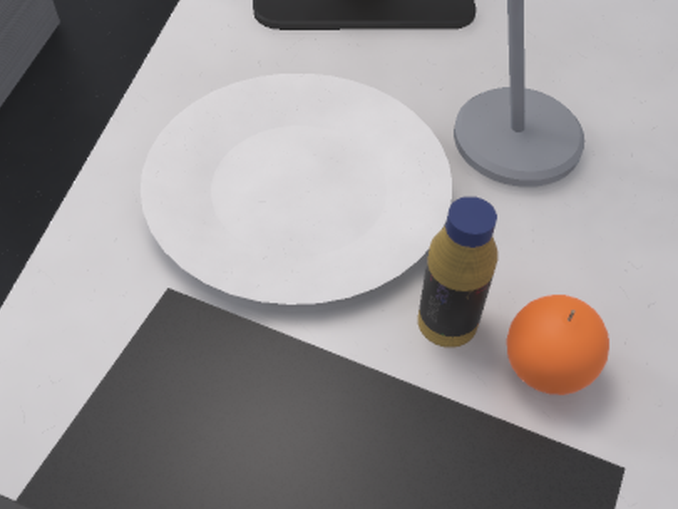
- Report the depth value at the bottle near (459, 273). Measure in m. Number only.
= 0.478
- How far is point (518, 339) from where the picture was taken? Measure in m. Number only.
= 0.497
- Measure point (339, 496) to the bottle near (459, 273), straight line. Measure in m. Number only.
= 0.162
- Work out how far the plate near (295, 188) is from the camera's viewpoint. Measure in m. Number only.
= 0.633
- What depth does the camera see point (339, 496) at? Measure in m. Number only.
= 0.478
- Determine whether point (238, 94) is positioned at a distance of less than 0.35 m from the camera. (Y/N)
= N
